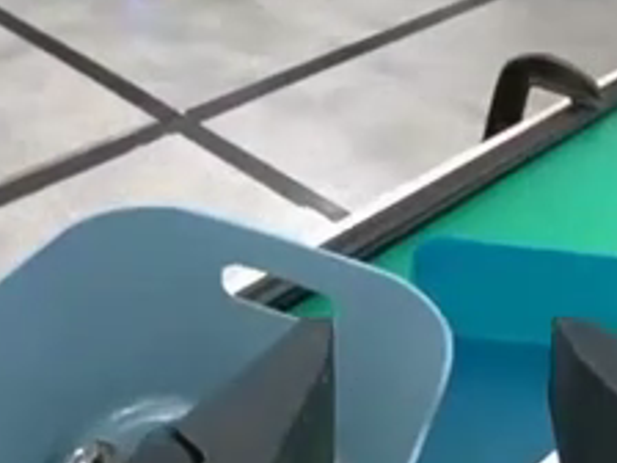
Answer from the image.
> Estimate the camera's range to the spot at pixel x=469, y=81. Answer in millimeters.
2578 millimeters
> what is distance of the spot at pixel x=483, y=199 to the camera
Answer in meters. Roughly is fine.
0.67 meters
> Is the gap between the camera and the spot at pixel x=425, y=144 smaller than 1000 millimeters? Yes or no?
No
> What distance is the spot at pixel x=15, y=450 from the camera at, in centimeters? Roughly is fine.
40 centimeters
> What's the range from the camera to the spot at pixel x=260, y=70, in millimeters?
2515 millimeters
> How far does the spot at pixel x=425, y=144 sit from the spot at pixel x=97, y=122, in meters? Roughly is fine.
0.82 meters
